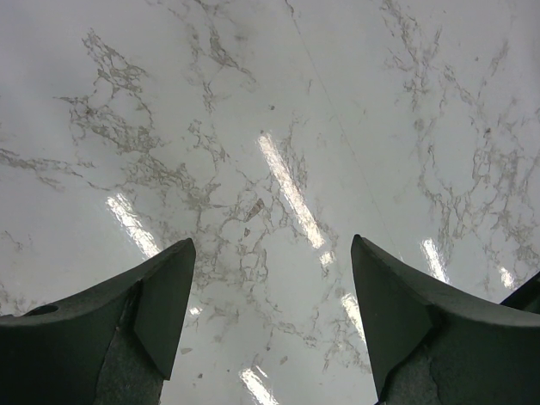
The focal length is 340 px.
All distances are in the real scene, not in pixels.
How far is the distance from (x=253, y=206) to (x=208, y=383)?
7.26 inches

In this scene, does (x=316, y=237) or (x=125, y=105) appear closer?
(x=125, y=105)

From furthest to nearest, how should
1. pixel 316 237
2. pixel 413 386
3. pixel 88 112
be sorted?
pixel 316 237
pixel 88 112
pixel 413 386

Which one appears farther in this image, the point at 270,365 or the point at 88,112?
the point at 270,365

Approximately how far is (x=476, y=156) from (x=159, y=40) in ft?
1.150

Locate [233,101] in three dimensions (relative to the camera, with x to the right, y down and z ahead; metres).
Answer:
(-0.031, -0.086, 0.286)

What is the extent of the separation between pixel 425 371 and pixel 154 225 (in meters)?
0.250

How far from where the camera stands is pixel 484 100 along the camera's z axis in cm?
36.6

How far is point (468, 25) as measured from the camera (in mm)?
341

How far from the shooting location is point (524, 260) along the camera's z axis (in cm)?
44.0

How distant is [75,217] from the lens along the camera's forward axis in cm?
26.7

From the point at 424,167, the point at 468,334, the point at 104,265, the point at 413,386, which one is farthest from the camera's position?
the point at 424,167

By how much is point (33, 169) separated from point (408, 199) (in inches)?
13.59

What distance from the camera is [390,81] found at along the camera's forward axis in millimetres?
327

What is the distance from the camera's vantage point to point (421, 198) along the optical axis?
14.44 inches

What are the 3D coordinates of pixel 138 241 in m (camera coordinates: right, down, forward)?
(-0.111, 0.033, 0.286)

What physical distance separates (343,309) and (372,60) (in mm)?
257

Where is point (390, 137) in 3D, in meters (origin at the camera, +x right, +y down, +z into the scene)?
(0.123, -0.066, 0.339)

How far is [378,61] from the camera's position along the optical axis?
1.046 ft

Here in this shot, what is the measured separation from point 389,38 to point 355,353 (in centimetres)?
33.8

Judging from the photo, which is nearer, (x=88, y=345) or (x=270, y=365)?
(x=88, y=345)

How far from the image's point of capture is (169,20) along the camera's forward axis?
25.9cm

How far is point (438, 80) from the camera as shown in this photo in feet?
1.126
